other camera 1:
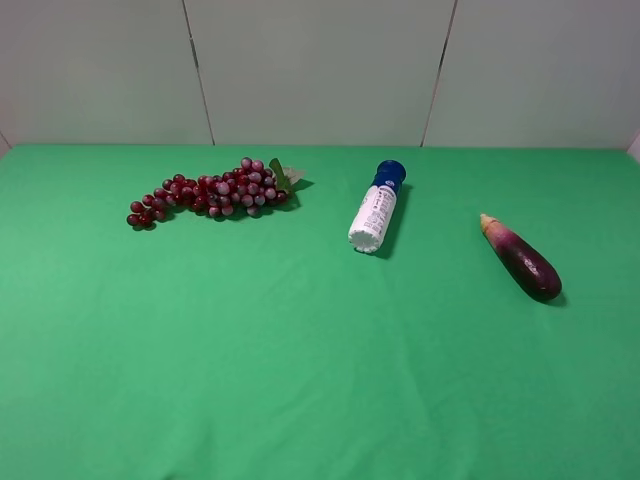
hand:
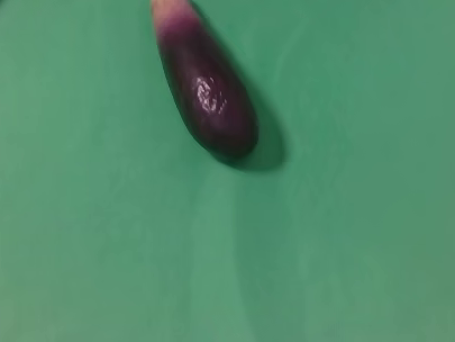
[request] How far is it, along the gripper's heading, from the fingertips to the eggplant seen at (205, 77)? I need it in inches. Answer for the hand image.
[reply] 11 inches.
